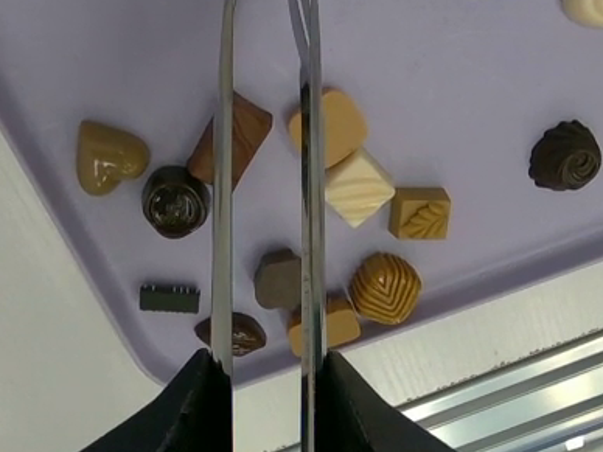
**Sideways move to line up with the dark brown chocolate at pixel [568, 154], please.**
0.122 m to the right.

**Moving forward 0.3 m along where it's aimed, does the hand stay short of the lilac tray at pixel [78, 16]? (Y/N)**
N.

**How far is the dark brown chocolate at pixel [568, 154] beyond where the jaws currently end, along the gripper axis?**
0.119 m.

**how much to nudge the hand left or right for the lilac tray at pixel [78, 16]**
0.069 m to the left.

